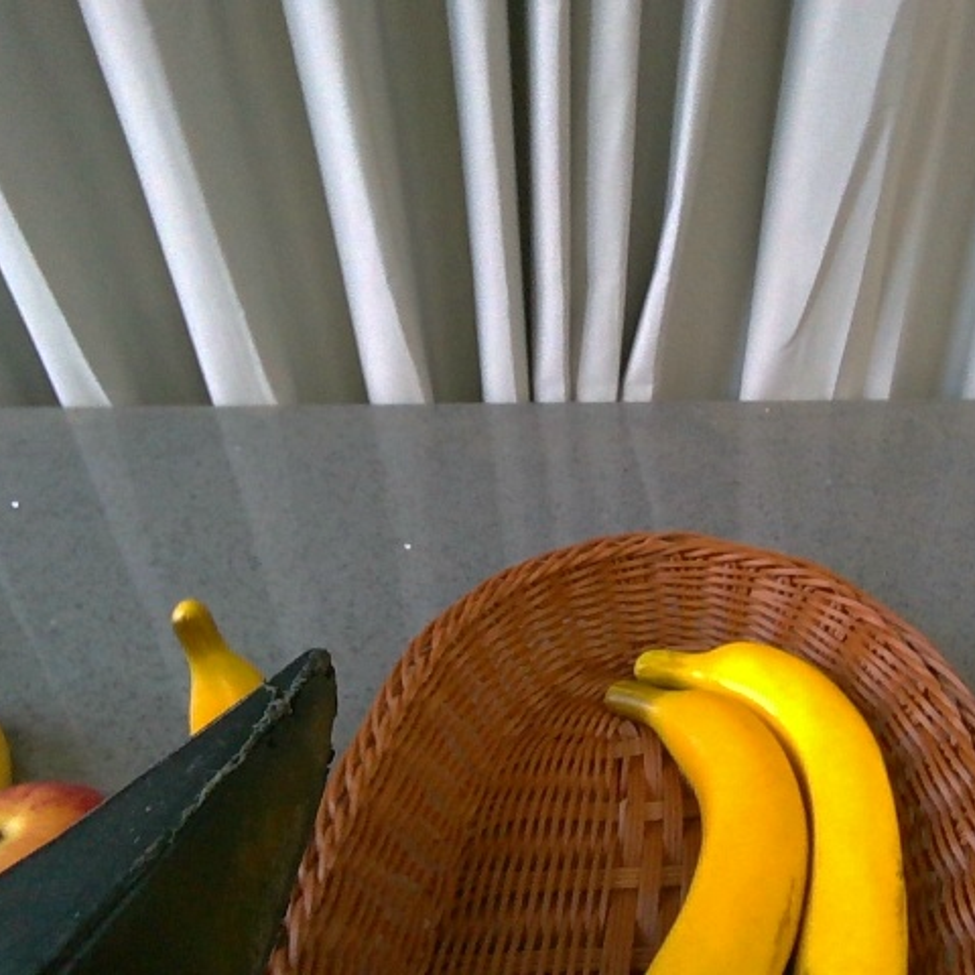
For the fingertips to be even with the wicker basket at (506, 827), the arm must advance 14 centimeters.
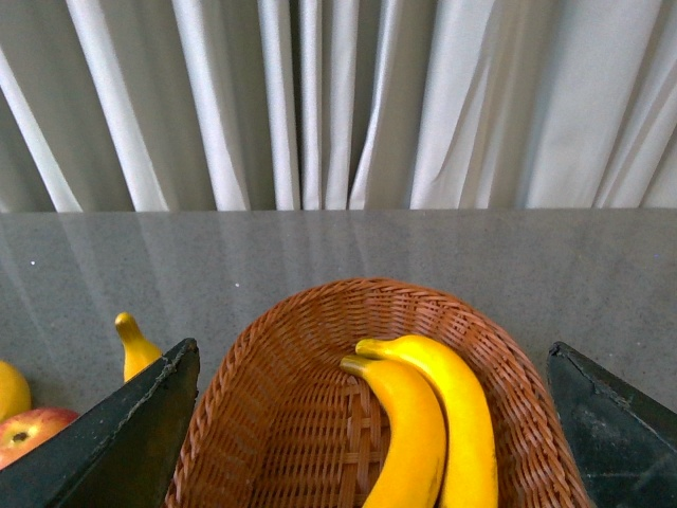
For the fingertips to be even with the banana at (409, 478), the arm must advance 8 centimeters.
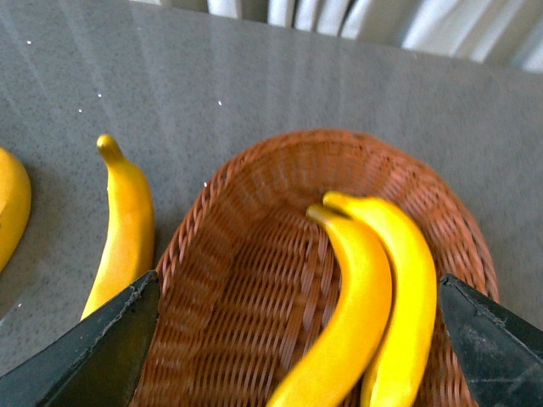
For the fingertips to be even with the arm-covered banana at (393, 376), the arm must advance 6 centimeters.
